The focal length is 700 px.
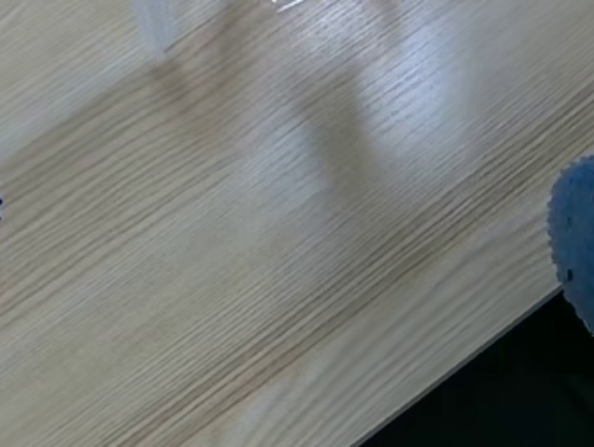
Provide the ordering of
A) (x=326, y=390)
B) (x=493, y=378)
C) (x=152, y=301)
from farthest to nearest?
1. (x=493, y=378)
2. (x=152, y=301)
3. (x=326, y=390)

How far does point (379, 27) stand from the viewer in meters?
0.33

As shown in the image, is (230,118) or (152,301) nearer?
(152,301)

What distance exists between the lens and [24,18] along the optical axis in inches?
14.41

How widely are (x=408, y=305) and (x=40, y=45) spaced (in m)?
0.23

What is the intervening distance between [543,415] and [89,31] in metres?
0.36

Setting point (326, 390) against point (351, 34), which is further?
point (351, 34)

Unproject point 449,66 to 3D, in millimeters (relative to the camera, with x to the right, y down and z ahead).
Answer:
(67, -70, 314)

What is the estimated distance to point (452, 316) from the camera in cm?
27.5

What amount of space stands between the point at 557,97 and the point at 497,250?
2.87 inches

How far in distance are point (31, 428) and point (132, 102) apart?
0.506 ft

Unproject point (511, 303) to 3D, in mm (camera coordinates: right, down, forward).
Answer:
(79, 29, 274)

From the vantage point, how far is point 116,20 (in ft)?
1.16

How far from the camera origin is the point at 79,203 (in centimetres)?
31.8

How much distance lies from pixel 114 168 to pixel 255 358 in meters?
0.11

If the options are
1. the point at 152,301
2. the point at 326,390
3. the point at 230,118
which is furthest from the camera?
the point at 230,118

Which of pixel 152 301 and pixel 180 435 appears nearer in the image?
pixel 180 435

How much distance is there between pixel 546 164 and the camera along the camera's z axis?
11.45 inches

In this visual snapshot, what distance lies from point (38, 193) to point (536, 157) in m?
0.22

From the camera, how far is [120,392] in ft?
0.93

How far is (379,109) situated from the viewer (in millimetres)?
311

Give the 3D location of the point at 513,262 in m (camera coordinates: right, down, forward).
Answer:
(0.082, 0.014, 0.279)

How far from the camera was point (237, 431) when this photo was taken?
0.890ft
